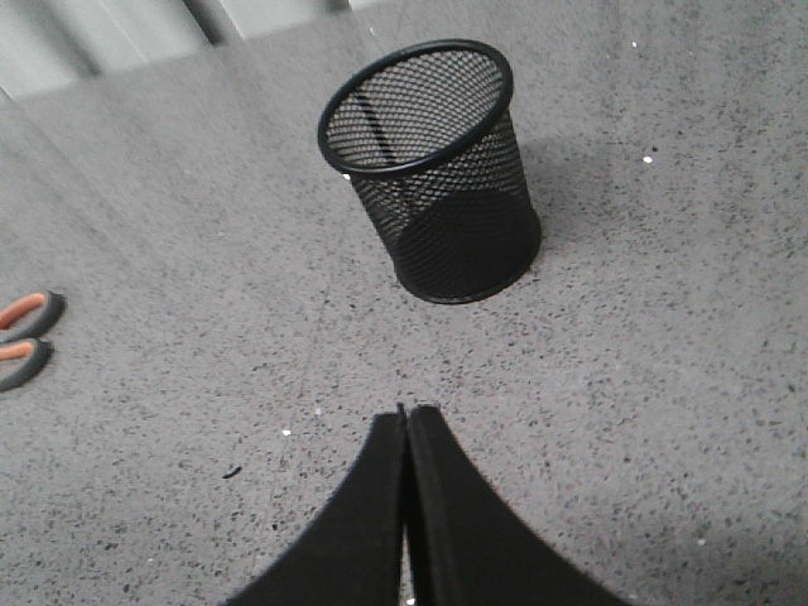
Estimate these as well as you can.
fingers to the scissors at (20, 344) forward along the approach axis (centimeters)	27.0
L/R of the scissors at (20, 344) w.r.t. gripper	left
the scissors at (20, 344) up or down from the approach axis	down
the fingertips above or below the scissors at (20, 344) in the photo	below
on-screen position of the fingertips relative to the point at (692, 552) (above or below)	above
